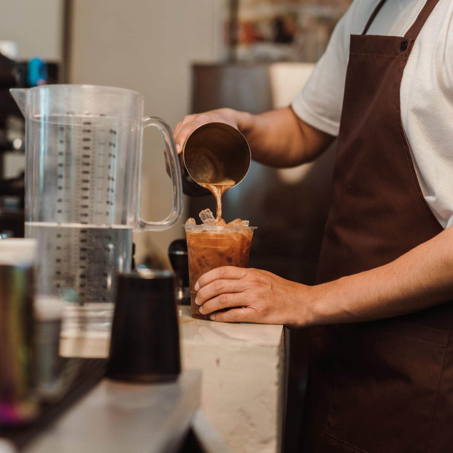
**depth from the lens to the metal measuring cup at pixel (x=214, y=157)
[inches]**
45.7

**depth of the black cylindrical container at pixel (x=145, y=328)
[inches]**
30.7

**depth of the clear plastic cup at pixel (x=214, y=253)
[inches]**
39.8

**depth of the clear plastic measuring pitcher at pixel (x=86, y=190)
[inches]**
36.1

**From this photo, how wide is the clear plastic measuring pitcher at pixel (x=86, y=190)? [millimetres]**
176

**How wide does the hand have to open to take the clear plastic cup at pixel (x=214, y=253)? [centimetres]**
9.5

